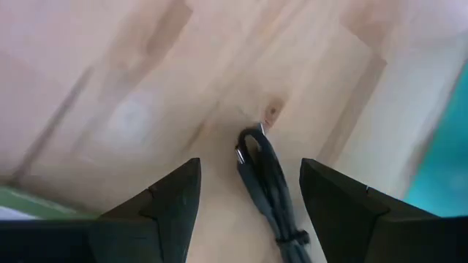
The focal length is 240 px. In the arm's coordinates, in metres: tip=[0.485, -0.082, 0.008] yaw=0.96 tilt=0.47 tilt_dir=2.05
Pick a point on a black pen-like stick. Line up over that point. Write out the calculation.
Black pen-like stick: at (265, 179)
Where the gripper would land: (250, 169)
Gap right in the picture ~ 0.006 m
Gap up in the picture ~ -0.005 m
Picture right, in the arm's axes = (cos(yaw), sin(yaw)) = (cos(0.96), sin(0.96)) = (0.574, 0.819)
Picture up, in the arm's axes = (-sin(yaw), cos(yaw)) = (-0.819, 0.574)
Move = gap right * picture right + gap up * picture up = 0.006 * (0.574, 0.819) + (-0.005) * (-0.819, 0.574) = (0.008, 0.002) m
New position = tip + move = (0.485, -0.082) + (0.008, 0.002) = (0.493, -0.080) m
Distance to move = sqrt(0.008**2 + 0.002**2) = 0.008 m
Lined up before the move (within 0.02 m)? 0.008 < 0.02, so yes
